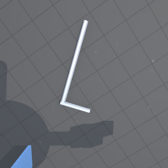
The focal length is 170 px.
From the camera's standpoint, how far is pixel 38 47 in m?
0.161

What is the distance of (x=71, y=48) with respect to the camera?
0.523 feet

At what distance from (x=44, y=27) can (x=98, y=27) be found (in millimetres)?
49

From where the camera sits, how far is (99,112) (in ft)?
0.548

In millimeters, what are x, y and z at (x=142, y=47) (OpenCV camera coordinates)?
(54, -34, 156)

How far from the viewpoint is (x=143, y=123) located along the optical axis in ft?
0.547

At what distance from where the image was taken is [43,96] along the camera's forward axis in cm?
16.7

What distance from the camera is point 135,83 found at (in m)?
0.161

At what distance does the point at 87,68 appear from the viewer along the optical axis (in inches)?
6.36

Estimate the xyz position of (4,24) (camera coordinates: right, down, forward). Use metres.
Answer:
(-0.071, -0.054, 0.159)

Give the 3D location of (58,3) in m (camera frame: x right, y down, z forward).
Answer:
(-0.022, -0.071, 0.154)

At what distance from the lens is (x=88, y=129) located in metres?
0.170

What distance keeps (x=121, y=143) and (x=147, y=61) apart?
8.6 centimetres

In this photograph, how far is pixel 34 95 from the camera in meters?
0.168
